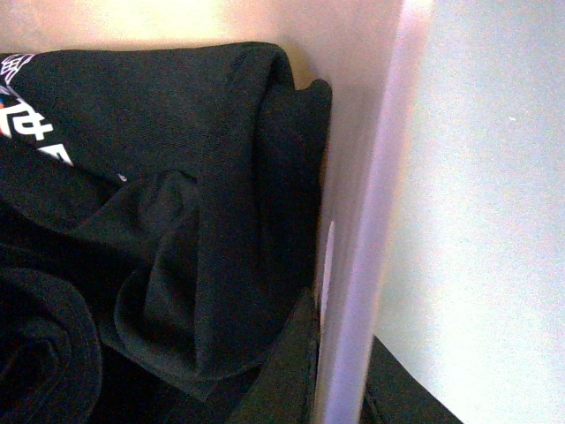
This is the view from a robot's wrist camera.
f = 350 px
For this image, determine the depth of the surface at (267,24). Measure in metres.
0.152 metres

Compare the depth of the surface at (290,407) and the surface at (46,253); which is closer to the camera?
The surface at (290,407)

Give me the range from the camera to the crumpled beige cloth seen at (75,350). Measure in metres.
I don't see a crumpled beige cloth.

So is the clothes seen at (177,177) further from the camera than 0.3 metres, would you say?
No

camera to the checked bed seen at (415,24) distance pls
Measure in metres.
I don't see the checked bed anywhere in the frame.

